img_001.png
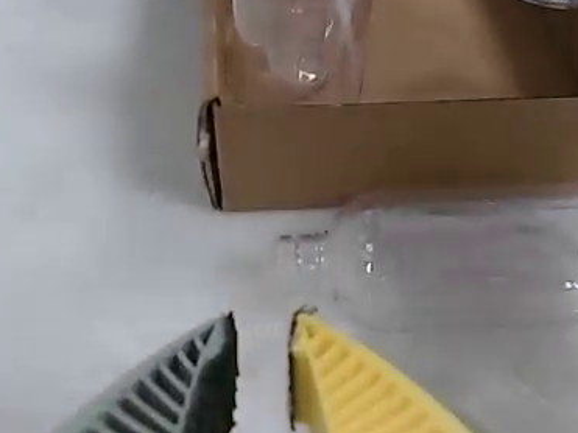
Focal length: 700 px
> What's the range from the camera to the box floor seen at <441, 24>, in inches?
About 11.7 inches.
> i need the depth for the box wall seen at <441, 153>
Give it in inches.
The depth is 8.8 inches.
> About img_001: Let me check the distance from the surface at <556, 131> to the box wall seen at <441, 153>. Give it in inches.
roughly 1.4 inches
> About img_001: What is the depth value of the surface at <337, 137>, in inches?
About 8.4 inches from the camera.
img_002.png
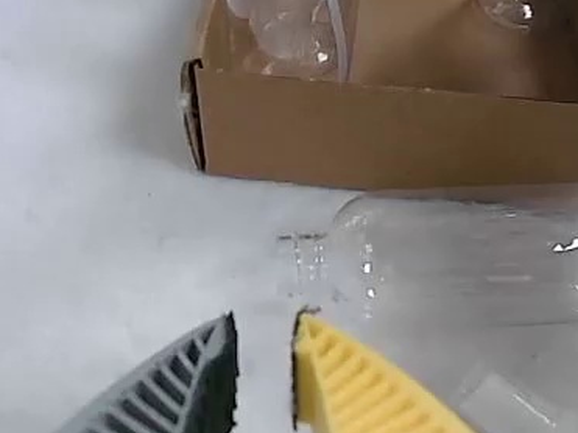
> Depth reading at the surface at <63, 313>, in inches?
8.2 inches.
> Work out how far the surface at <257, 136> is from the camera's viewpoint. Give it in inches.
Estimated at 8.5 inches.
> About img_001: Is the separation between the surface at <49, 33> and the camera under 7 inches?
no
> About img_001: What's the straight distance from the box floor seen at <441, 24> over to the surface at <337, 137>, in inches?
It comes to 4.4 inches.
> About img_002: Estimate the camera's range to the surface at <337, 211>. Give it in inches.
9.2 inches from the camera.
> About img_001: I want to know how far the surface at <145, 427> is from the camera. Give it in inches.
About 3.8 inches from the camera.
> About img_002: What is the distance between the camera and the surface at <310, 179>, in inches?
About 9.2 inches from the camera.
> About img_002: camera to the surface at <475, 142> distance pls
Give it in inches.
Looks like 8.7 inches.
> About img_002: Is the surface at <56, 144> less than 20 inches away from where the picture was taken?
yes
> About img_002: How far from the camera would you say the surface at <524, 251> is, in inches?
8.8 inches or so.
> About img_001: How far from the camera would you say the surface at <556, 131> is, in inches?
Estimated at 8.6 inches.
